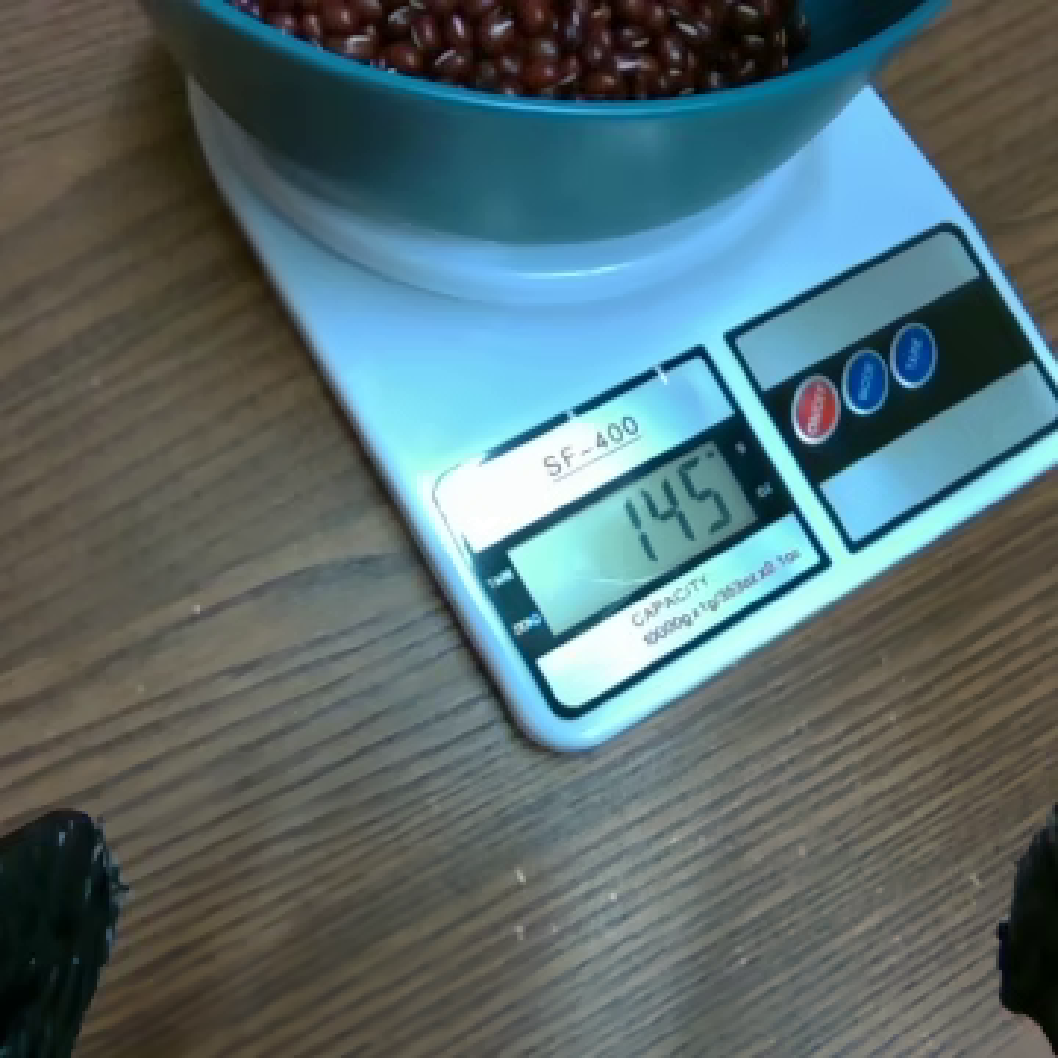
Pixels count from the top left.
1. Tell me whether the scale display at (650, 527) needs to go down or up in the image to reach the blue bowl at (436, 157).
Up
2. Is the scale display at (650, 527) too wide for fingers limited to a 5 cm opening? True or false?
False
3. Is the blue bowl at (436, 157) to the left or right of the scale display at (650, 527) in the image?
Left
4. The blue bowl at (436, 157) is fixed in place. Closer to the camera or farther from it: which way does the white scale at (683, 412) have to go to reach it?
Closer
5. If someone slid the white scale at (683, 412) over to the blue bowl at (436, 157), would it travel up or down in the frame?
Up
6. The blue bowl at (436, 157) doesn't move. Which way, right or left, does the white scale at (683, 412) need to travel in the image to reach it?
Left
